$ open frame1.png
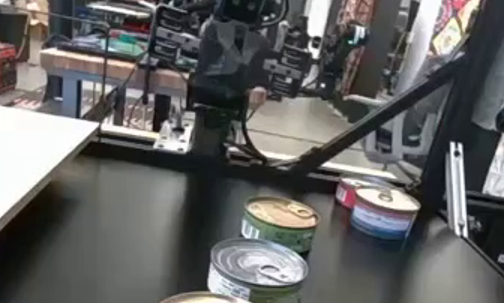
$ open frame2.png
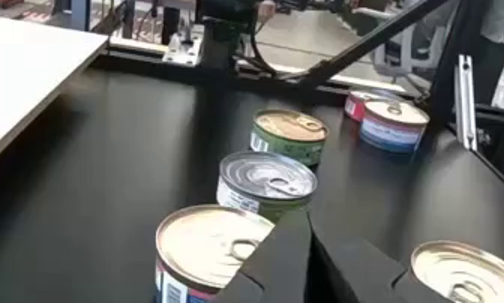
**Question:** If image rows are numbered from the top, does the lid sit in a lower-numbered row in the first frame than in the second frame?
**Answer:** no

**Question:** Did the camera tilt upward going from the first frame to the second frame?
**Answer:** no

